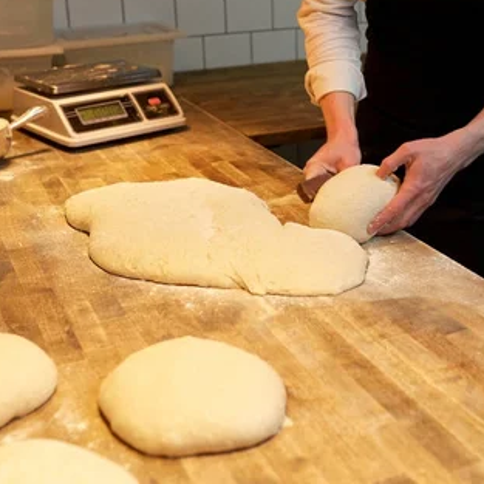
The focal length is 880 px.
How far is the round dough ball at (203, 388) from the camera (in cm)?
82.6
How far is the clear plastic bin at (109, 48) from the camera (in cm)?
210.9
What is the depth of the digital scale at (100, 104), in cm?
175.1
